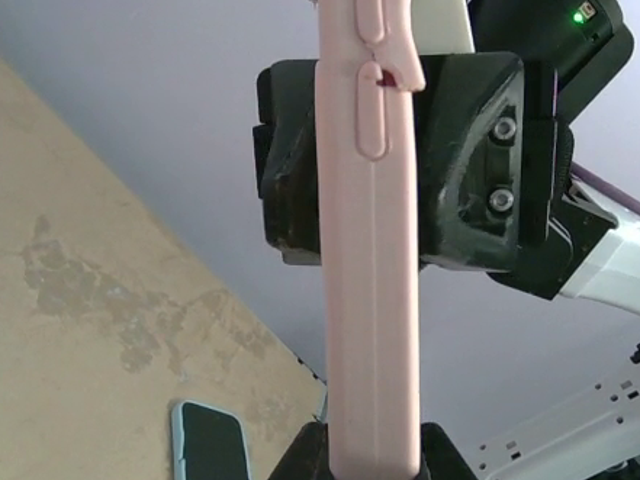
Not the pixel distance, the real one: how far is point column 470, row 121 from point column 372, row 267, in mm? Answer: That's roughly 79 mm.
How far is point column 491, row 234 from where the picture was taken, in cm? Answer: Around 16.5 cm.
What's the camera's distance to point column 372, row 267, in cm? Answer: The camera is 7.2 cm from point column 372, row 267.
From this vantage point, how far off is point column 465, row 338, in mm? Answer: The camera is 780 mm from point column 465, row 338.
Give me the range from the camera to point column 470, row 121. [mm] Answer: 138 mm, roughly.
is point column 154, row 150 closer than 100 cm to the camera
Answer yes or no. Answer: Yes.
